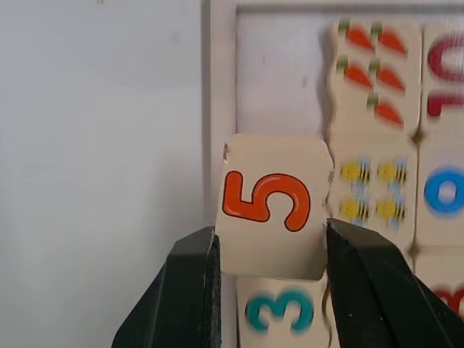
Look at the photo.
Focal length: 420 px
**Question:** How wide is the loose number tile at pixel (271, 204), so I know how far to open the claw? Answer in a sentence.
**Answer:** A gripper closing on the loose number tile at pixel (271, 204) needs an opening of about 2.5cm.

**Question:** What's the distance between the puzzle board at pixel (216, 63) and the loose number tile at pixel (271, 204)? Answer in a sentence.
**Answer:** The segment joining the puzzle board at pixel (216, 63) and the loose number tile at pixel (271, 204) has a length of 5.7cm.

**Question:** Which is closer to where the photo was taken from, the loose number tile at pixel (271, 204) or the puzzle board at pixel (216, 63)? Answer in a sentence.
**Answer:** The loose number tile at pixel (271, 204) and the puzzle board at pixel (216, 63) differ in depth, and the closer of them is the loose number tile.

